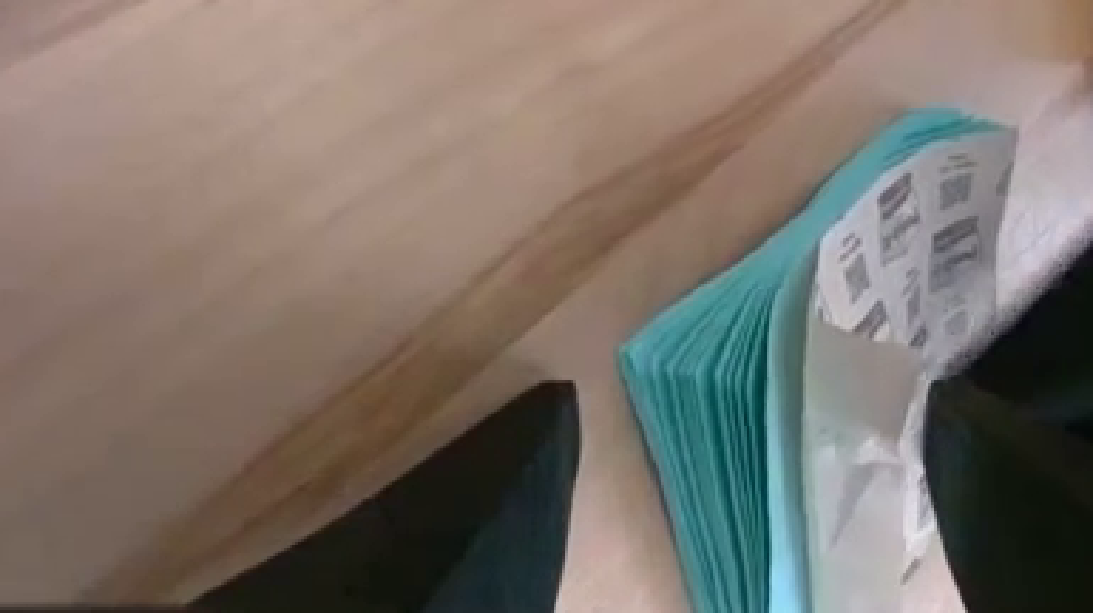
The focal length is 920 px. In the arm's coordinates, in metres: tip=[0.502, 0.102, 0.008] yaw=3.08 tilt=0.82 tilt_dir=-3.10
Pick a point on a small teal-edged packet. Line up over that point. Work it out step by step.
Small teal-edged packet: pixel (782, 498)
Where the gripper would land: (708, 402)
Offset right in the picture ≈ 0.011 m
Offset up in the picture ≈ -0.016 m
Picture right, in the arm's axes = (cos(yaw), sin(yaw)) = (cos(3.08), sin(3.08)) = (-0.998, 0.062)
Picture up, in the arm's axes = (-sin(yaw), cos(yaw)) = (-0.062, -0.998)
Move = offset right × picture right + offset up × picture up = 0.011 × (-0.998, 0.062) + (-0.016) × (-0.062, -0.998) = (-0.010, 0.017) m
Target = tip + move = (0.502, 0.102) + (-0.010, 0.017) = (0.492, 0.119) m
Distance to move = √((-0.010)² + 0.017²) = 0.01972 m
Lined up to begin with (within 0.02 m)? 0.01972 < 0.02, so yes
